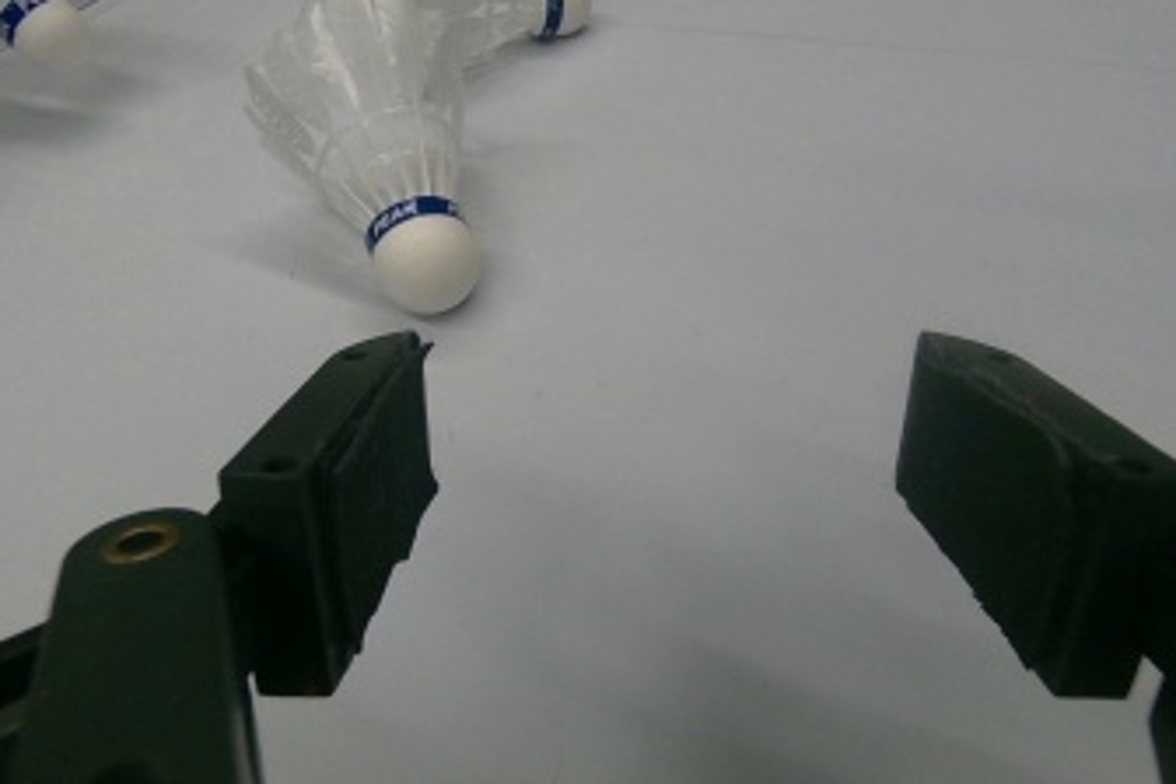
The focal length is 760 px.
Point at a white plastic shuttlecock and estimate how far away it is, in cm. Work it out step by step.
Location: (355, 75)
Edges: (275, 152), (457, 149)
Size in pixels = sqrt((457 - 275)^2 + (152 - 149)^2) = 182 px
Actual size: about 4.9 cm
Distance = focal length * actual size / size in pixels = 760 * 4.9 / 182 = 20.5 cm
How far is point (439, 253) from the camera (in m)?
0.181
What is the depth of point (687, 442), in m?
0.160
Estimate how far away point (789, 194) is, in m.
0.213
